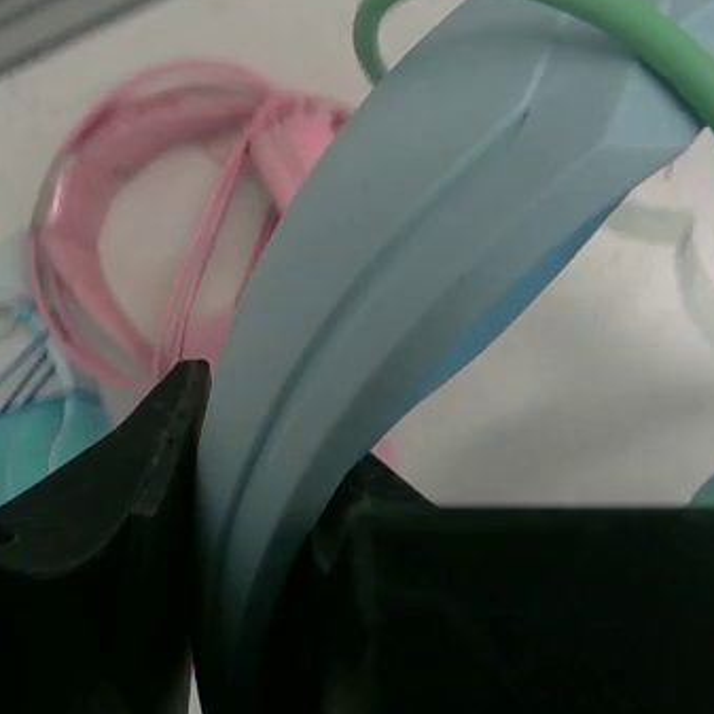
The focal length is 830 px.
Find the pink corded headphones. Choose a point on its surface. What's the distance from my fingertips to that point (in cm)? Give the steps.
Where the fingertips would meet: at (242, 381), depth ≈ 14.9 cm
Pink corded headphones: at (210, 104), depth ≈ 43.1 cm
Ahead = object depth - fingertip depth = 43.1 - 14.9 = 28.2 cm
Right of the fingertips ≈ -2.7 cm
Down from the fingertips ≈ -11.3 cm
Straight-line distance = √(ahead² + right² + down²) = √(28.2² + (-2.7)² + (-11.3)²) = 30.5 cm
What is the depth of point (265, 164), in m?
0.367
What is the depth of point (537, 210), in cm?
7.3
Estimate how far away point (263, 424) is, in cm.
8.5
